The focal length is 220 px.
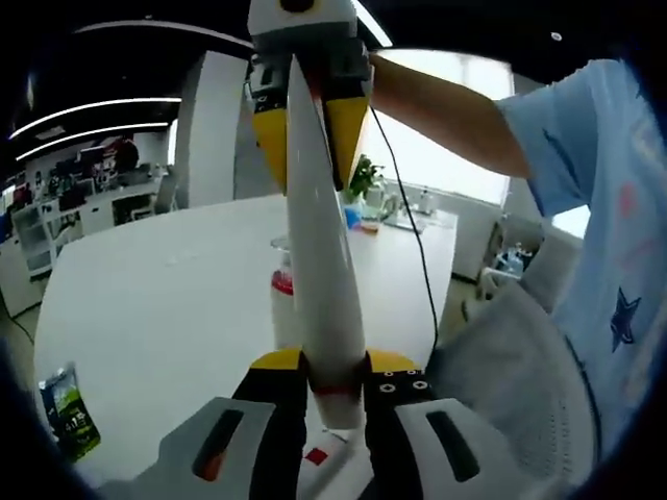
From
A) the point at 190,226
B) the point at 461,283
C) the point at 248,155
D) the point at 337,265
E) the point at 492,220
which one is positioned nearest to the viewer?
the point at 337,265

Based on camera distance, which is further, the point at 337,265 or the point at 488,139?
the point at 488,139

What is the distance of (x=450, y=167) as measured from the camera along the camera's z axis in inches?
78.66

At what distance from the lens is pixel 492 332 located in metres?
0.234

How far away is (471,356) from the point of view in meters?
0.242

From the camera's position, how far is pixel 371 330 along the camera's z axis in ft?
1.121

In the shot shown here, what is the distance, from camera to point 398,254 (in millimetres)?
674

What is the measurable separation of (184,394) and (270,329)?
16.8cm

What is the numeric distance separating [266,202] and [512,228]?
2.180 m

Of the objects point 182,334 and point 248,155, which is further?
point 248,155

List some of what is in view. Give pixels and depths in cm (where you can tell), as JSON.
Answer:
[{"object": "white table", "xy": [167, 302], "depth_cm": 31.2}, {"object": "white tube", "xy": [318, 260], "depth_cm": 8.7}, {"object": "red label", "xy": [281, 282], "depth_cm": 21.3}, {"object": "green sachet", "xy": [65, 411]}]

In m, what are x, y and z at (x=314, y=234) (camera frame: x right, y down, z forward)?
(-0.009, -0.006, 0.087)

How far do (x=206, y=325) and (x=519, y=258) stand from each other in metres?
1.698

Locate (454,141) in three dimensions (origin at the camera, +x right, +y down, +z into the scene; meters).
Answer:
(0.130, -0.121, 0.198)

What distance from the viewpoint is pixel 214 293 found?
1.222 feet

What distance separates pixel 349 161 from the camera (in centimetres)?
8.9

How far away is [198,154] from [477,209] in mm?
3312

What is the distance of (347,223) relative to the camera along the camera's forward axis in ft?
2.810
